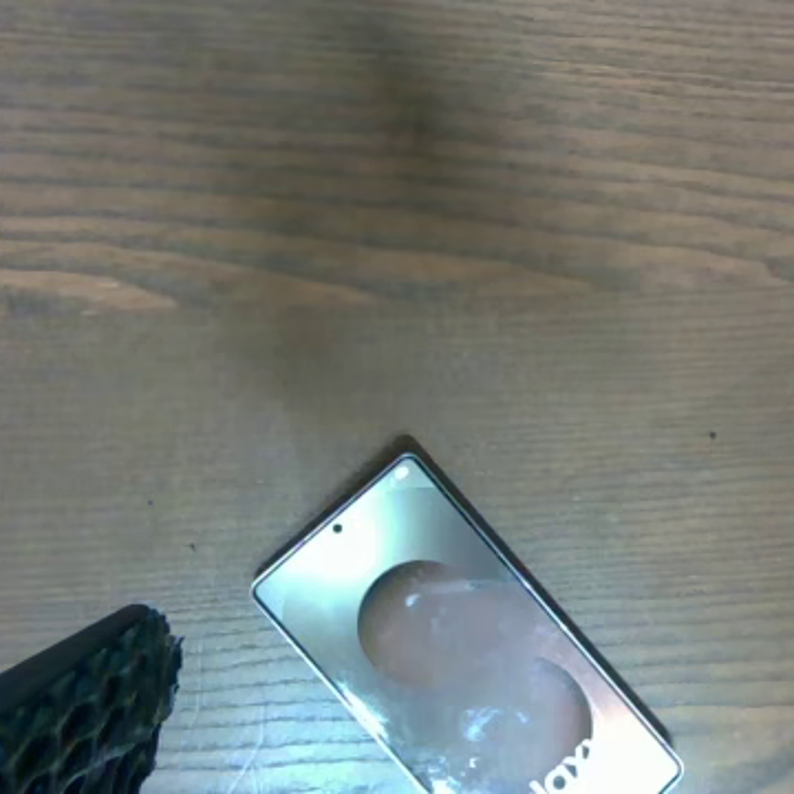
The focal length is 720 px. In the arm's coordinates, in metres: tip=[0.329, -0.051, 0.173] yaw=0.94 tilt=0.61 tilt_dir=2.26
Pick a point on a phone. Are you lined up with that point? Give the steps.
Phone: pixel (398, 594)
Where the gripper would land, going straight down: (417, 551)
Error right in the image ≈ -0.007 m
Error up in the image ≈ -0.016 m
Image right, in the arm's axes = (cos(yaw), sin(yaw)) = (cos(0.94), sin(0.94)) = (0.590, 0.808)
Image up, in the arm's axes = (-sin(yaw), cos(yaw)) = (-0.808, 0.590)
Move = error right × image right + error up × image up = -0.007 × (0.590, 0.808) + (-0.016) × (-0.808, 0.590) = (0.009, -0.015) m
New position = tip + move = (0.329, -0.051) + (0.009, -0.015) = (0.338, -0.066) m
Distance to move = √(0.009² + (-0.015)²) = 0.017 m
Lined up (within 0.02 m)? 0.017 < 0.02, so yes
